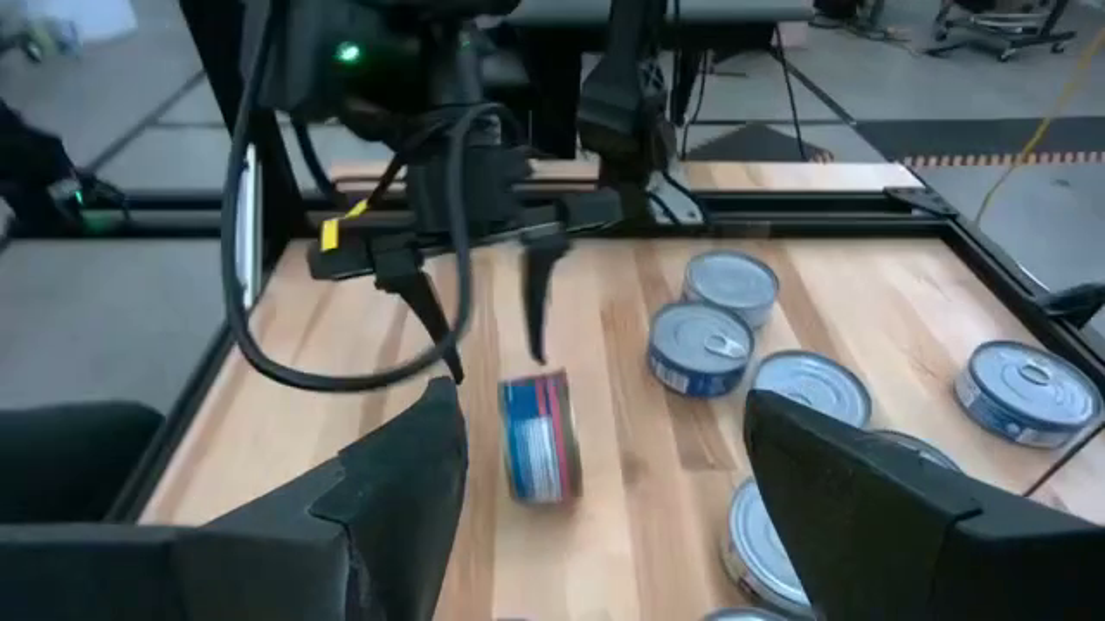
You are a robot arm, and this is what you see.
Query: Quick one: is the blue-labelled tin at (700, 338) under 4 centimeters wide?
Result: No
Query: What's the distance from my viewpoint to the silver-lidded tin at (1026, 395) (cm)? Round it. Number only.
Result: 42
